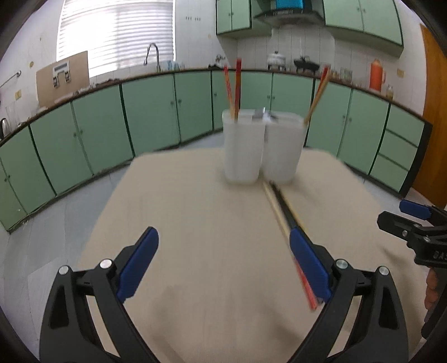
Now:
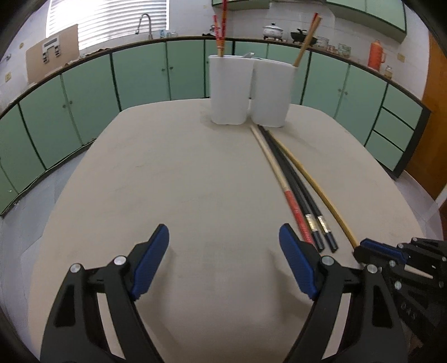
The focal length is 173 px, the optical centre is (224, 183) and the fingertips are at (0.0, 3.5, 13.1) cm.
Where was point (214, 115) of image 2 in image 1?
[229, 174]
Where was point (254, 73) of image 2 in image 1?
[268, 135]
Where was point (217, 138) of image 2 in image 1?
[231, 200]
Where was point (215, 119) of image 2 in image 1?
[230, 178]
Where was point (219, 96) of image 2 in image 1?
[235, 158]
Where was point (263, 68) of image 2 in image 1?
[275, 130]
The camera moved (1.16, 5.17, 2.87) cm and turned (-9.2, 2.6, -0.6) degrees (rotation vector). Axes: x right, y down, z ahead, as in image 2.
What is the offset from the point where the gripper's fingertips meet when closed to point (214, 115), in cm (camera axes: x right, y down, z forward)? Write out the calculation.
Same point in image 1: (229, 174)
Lens distortion: too large to triangulate
Estimated depth ≈ 28.7 cm
Right of the camera ≈ -1.8 cm
Down from the camera ≈ -12.0 cm
From the fingertips = (right, down, depth) - fingertips = (-1.8, -12.0, 28.7) - (0.0, 3.5, 13.1) = (-1.8, -15.5, 15.6) cm
Is that point where the fingertips would close? no
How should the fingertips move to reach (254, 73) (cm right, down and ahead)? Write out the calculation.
Same point in image 1: (268, 135)
Lens distortion: too large to triangulate
Estimated depth ≈ 22.6 cm
Right of the camera ≈ 4.8 cm
Down from the camera ≈ -17.2 cm
From the fingertips = (right, down, depth) - fingertips = (4.8, -17.2, 22.6) - (0.0, 3.5, 13.1) = (4.8, -20.7, 9.5) cm
Is that point where the fingertips would close? no
